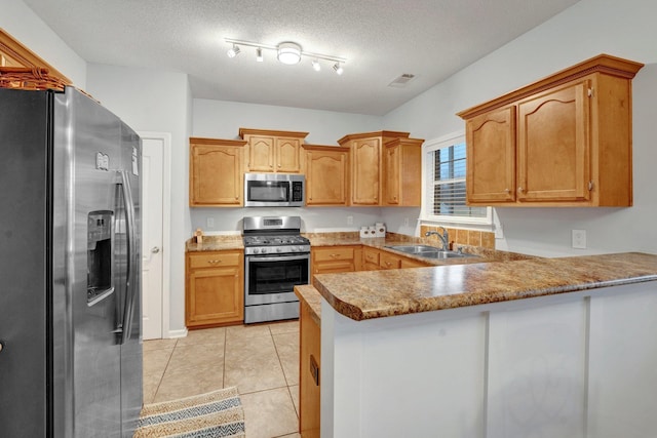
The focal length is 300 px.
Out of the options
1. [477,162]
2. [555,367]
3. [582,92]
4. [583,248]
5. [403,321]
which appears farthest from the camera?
[477,162]

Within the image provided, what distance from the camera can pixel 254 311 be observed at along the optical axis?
11.6 feet

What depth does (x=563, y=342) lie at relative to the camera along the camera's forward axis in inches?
44.4

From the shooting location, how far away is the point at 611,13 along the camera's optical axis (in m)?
1.90

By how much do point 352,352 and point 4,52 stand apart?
2546 millimetres

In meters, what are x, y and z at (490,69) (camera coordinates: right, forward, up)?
(1.49, 2.78, 1.38)

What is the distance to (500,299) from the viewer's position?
0.89 m

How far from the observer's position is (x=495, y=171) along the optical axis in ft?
7.63

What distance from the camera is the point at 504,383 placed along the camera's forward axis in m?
1.05

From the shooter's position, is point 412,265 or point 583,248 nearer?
point 583,248

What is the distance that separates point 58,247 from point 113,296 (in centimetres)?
43

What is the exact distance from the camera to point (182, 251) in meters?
3.25

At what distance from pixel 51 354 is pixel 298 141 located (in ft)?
11.2

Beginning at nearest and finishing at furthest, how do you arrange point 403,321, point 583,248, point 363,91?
point 403,321 < point 583,248 < point 363,91

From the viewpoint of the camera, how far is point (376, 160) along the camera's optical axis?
4.09 metres

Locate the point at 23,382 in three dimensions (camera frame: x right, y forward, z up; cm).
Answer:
(-103, 101, -55)

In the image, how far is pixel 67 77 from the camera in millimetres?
2672

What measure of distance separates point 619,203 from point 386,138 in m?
2.66

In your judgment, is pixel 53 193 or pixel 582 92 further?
pixel 582 92

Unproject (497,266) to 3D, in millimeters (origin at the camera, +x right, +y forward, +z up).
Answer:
(720, 1285, -201)

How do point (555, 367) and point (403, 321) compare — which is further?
point (555, 367)

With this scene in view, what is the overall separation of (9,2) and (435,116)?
373cm

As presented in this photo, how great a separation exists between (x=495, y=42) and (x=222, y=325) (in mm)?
3958
